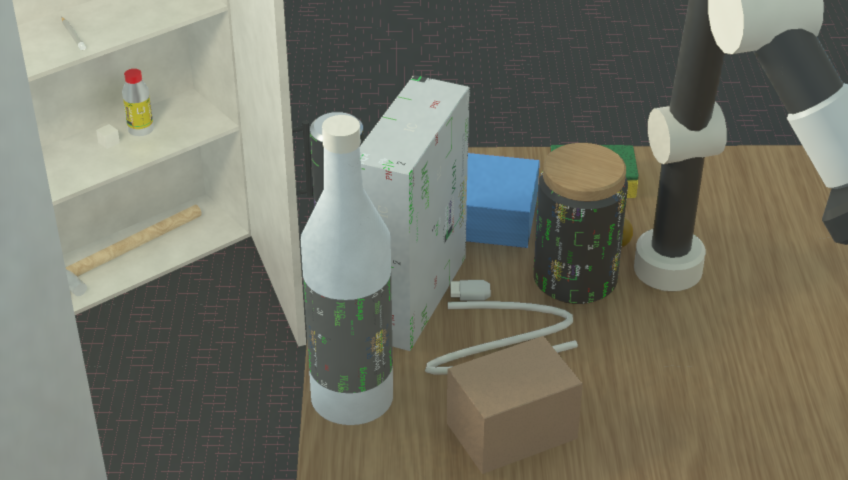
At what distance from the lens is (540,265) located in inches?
56.96

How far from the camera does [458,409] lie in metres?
1.29

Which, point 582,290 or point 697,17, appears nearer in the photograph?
point 697,17

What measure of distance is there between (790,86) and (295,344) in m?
1.69

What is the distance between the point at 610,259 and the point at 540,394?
219 millimetres

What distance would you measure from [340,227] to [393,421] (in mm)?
221

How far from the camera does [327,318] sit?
124.9 cm

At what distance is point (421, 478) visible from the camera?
1275 mm

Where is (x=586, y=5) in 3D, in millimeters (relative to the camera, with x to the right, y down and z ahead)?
(388, -560, 3497)

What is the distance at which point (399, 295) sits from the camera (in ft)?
4.47

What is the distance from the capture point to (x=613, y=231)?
1404 mm

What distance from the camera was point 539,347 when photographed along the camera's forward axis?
130.3cm

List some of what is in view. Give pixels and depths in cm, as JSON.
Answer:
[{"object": "jar", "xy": [580, 223], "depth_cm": 138.4}, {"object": "bottle", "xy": [347, 288], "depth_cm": 122.4}]

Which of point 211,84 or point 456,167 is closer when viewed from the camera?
point 456,167

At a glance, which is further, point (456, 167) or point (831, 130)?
point (456, 167)

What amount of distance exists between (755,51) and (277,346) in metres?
1.69

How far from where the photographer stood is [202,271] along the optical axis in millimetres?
2721

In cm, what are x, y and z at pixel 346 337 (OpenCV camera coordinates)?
(-6.7, 8.4, 125.8)
